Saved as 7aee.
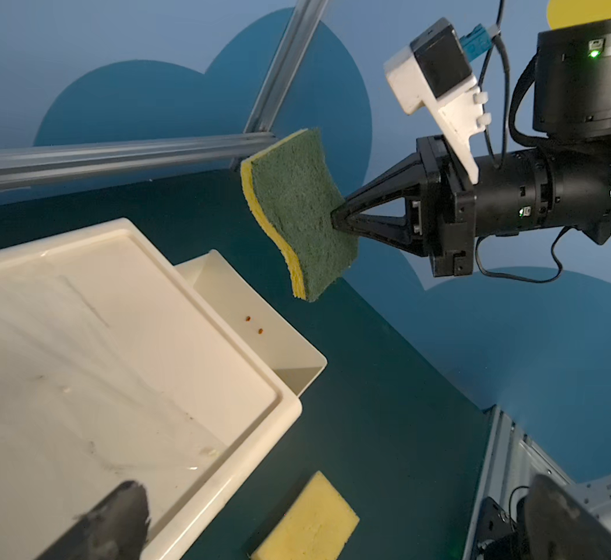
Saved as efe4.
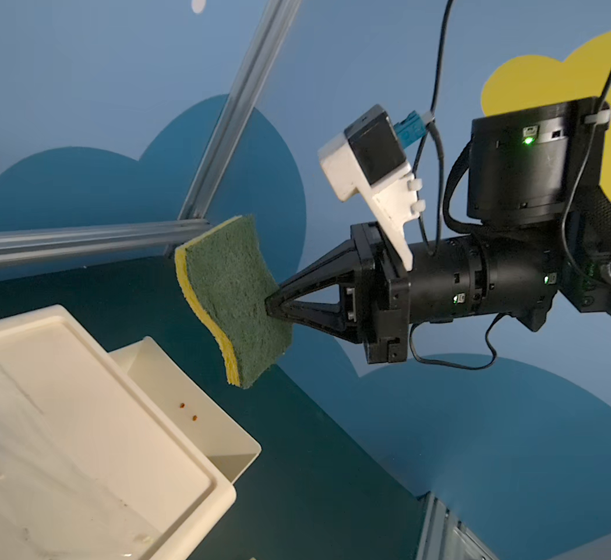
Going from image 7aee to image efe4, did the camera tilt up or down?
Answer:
up
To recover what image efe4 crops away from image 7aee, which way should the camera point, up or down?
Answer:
down
